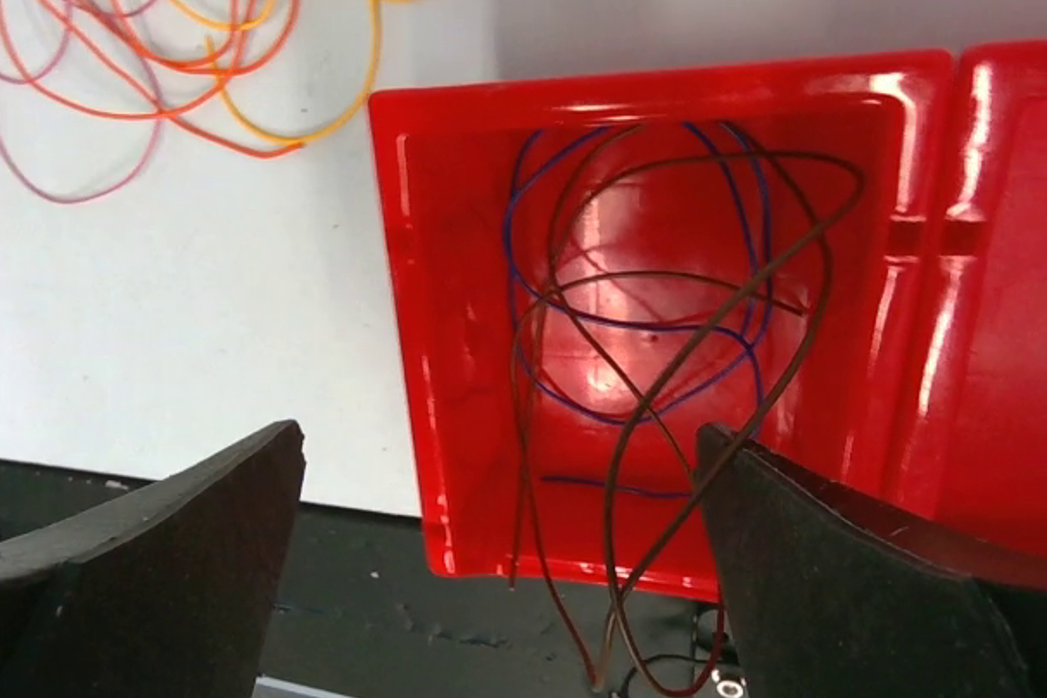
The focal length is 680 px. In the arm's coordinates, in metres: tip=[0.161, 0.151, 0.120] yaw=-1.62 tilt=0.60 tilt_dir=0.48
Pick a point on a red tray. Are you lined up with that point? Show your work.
Red tray: at (876, 113)
Where the gripper would land if lowered vertically: (595, 307)
Gap right in the image ≈ 0.068 m
Gap up in the image ≈ 0.067 m
Image right, in the arm's axes = (cos(yaw), sin(yaw)) = (cos(-1.62), sin(-1.62)) = (-0.049, -0.999)
Image up, in the arm's axes = (-sin(yaw), cos(yaw)) = (0.999, -0.049)
Move = gap right * image right + gap up * image up = 0.068 * (-0.049, -0.999) + 0.067 * (0.999, -0.049) = (0.064, -0.071) m
Target = tip + move = (0.161, 0.151) + (0.064, -0.071) = (0.225, 0.080) m
Distance to move = sqrt(0.064^2 + (-0.071)^2) = 0.096 m
Lined up (within 0.02 m)? 0.096 >= 0.02, so no
